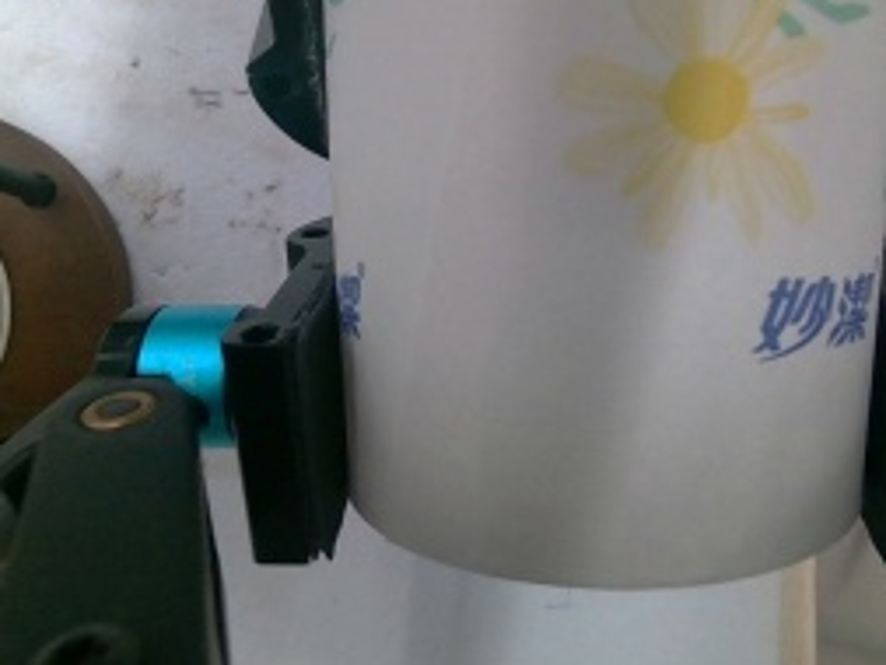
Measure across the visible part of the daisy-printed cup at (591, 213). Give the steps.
Real size ~ 4.6 cm
Edges: (334, 213), (884, 213)
Apparent size = 884 - 334 = 550 px
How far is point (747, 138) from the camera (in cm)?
5.3
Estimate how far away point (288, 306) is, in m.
0.07
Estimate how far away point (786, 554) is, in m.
0.06
